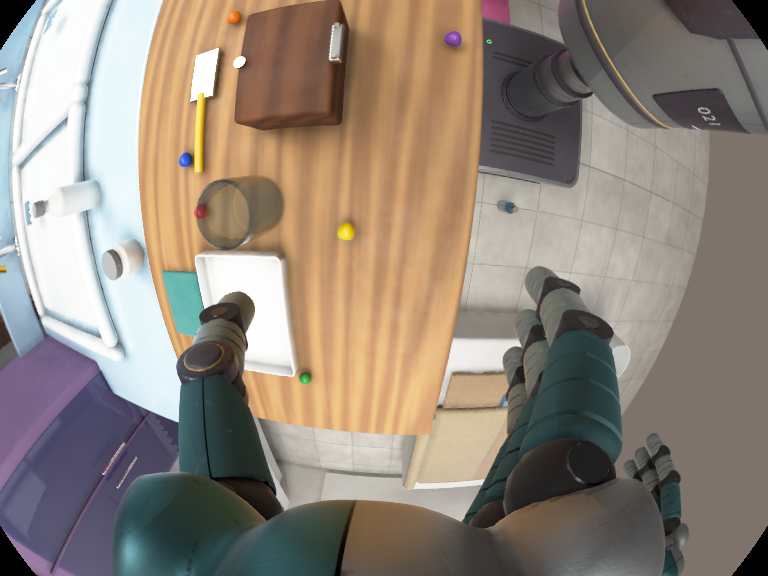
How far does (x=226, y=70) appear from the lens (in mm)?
271

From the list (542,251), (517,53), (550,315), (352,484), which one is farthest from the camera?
(352,484)

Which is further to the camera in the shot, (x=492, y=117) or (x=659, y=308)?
(x=659, y=308)

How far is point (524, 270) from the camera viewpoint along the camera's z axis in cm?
127.1

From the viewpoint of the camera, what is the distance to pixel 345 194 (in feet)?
1.16

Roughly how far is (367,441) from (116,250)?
197.2 centimetres

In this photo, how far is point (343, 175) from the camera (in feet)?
1.13

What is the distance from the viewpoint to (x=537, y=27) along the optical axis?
75.0 centimetres

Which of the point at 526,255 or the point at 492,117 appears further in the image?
the point at 526,255

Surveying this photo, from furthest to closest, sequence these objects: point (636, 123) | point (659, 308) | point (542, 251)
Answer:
point (659, 308) > point (542, 251) > point (636, 123)

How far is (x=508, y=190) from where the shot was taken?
1.12m

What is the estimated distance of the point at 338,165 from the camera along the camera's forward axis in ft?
1.11

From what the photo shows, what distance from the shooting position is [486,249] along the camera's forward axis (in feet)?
4.06

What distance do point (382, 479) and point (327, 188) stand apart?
2405mm

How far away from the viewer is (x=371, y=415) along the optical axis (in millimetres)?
519

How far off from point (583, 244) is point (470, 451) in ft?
4.43

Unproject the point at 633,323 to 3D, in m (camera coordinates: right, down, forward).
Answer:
(1.827, 0.260, 1.388)

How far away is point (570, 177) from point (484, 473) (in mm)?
1899

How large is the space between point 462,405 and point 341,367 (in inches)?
39.42

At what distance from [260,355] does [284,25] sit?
0.52 metres

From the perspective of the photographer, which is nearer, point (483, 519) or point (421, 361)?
point (483, 519)

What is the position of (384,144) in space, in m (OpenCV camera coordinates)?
(0.001, -0.189, 0.325)

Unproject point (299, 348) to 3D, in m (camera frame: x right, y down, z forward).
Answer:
(-0.149, 0.107, 0.456)
